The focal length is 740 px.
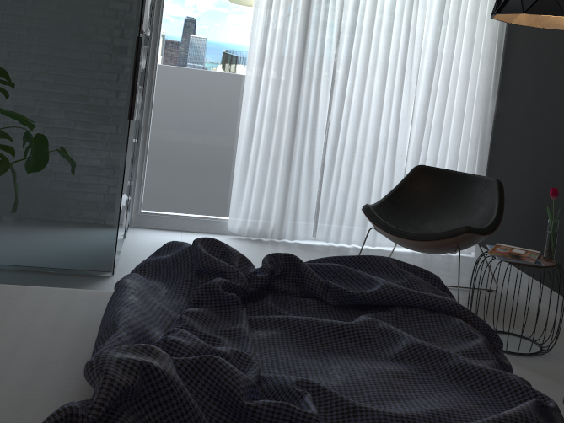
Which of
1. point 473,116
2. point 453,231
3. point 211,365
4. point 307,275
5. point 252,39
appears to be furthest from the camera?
point 473,116

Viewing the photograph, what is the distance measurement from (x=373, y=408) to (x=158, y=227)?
3908 mm

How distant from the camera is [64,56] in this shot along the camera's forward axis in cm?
380

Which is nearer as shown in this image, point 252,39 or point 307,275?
point 307,275

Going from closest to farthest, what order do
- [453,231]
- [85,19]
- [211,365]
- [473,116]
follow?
[211,365] < [85,19] < [453,231] < [473,116]

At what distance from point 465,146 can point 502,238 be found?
28.7 inches

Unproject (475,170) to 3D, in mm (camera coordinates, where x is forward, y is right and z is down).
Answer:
(5365, 1410, -295)

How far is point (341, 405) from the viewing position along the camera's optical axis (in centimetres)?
151

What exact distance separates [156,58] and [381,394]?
385 centimetres

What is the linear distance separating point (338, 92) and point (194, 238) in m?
1.41

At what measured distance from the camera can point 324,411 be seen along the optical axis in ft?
4.96

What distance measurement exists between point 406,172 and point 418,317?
11.3 ft

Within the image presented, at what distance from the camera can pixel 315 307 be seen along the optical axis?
2.10 m

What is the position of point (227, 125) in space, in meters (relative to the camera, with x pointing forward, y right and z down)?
(5.23, -0.38, -0.61)

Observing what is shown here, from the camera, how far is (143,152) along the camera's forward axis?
5137 mm

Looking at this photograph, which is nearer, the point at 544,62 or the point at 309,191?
the point at 544,62

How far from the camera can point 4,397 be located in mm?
1625

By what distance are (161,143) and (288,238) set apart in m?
1.11

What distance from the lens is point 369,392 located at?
1623 mm

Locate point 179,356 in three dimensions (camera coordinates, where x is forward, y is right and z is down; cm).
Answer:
(156, -20, 29)

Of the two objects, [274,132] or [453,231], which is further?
[274,132]

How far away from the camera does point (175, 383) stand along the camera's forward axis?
4.22 feet

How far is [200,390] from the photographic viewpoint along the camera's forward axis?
1445mm
